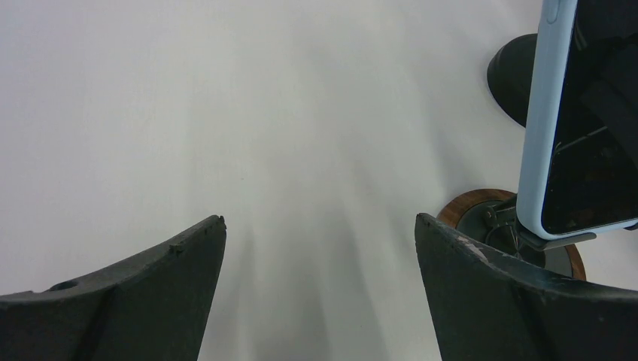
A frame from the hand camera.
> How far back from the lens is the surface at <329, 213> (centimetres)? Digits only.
21.0
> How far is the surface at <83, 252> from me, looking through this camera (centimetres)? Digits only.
19.0
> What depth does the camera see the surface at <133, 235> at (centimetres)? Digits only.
19.7
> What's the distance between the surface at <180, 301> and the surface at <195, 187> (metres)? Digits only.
0.125
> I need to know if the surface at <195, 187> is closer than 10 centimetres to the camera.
No.
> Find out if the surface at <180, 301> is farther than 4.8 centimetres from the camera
Yes.
